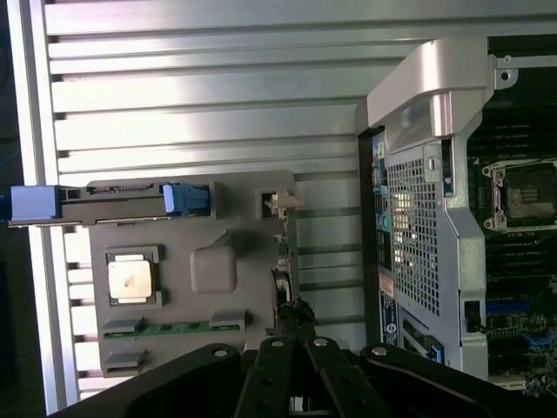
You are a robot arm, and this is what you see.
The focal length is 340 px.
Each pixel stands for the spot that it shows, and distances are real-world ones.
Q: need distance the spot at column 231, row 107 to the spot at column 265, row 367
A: 31.4 cm
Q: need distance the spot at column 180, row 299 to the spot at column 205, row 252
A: 16.3 cm
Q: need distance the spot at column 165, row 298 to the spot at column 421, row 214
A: 26.5 cm
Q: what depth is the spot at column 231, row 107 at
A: 36.2 cm
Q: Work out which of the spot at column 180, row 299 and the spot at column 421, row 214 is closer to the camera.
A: the spot at column 421, row 214
